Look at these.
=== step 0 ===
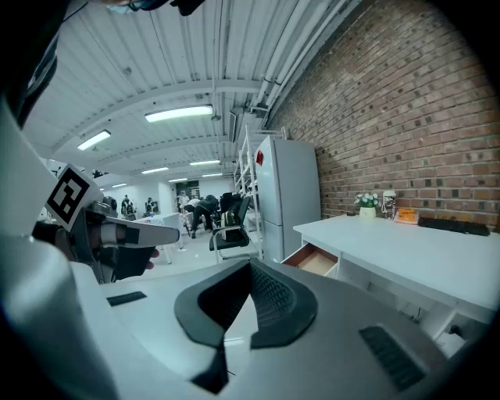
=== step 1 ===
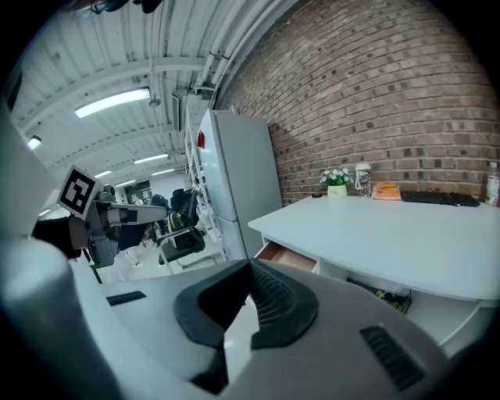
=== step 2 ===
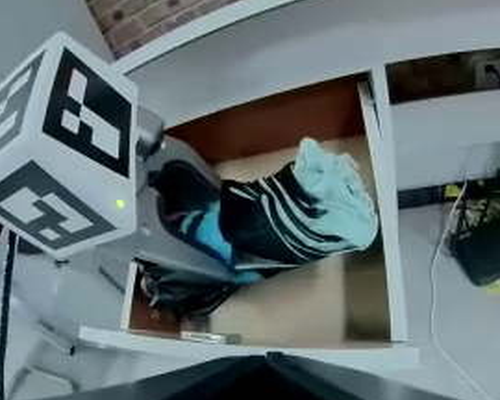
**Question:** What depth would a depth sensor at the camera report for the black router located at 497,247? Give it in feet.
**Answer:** 2.0

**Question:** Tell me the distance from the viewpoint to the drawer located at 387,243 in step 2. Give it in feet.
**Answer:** 0.7

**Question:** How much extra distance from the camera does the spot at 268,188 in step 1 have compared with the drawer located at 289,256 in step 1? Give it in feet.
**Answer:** 1.5

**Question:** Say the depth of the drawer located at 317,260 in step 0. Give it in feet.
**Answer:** 2.2

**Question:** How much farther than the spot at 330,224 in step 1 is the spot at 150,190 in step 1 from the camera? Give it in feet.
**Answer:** 9.2

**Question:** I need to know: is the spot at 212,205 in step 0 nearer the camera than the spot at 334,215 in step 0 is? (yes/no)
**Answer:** No

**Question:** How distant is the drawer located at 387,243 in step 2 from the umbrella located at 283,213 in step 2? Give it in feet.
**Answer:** 0.3

